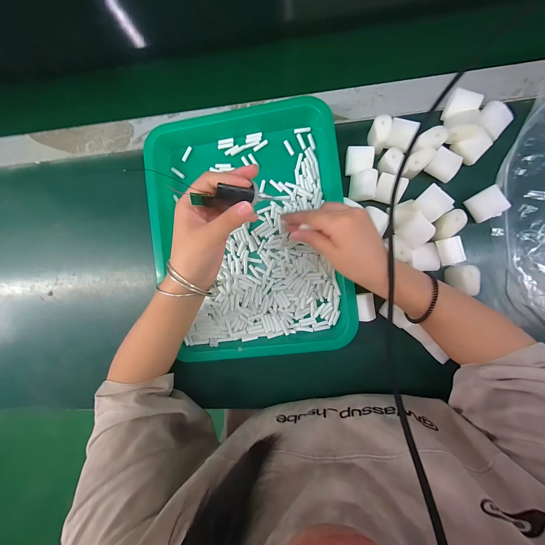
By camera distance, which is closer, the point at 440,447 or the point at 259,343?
the point at 440,447

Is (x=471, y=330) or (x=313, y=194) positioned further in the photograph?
(x=313, y=194)

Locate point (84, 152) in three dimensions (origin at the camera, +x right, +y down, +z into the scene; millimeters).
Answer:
(-301, -192, 389)

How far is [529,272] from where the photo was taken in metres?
0.313

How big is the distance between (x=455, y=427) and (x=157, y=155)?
48.7 cm

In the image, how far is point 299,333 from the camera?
334 millimetres

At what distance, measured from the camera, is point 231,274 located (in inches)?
13.63

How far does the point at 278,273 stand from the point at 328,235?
111 mm

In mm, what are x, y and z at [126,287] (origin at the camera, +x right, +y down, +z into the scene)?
(-224, 24, 372)

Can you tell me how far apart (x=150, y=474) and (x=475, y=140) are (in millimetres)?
511

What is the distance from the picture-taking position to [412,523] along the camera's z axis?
0.172 m

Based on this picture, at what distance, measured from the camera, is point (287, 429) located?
0.898ft

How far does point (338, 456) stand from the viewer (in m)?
0.238

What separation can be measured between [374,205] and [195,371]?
34.1 cm

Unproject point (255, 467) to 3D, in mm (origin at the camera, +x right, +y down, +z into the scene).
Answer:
(-15, 176, 219)

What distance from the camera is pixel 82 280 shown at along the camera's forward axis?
380mm

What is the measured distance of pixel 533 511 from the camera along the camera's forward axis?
6.33 inches

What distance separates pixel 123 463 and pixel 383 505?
0.224m

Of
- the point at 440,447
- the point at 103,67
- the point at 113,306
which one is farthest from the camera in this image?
the point at 103,67

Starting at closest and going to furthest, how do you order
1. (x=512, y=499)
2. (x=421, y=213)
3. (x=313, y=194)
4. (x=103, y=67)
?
1. (x=512, y=499)
2. (x=421, y=213)
3. (x=313, y=194)
4. (x=103, y=67)

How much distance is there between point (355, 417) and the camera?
0.270m

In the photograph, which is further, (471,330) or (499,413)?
(471,330)

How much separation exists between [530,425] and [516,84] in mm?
405
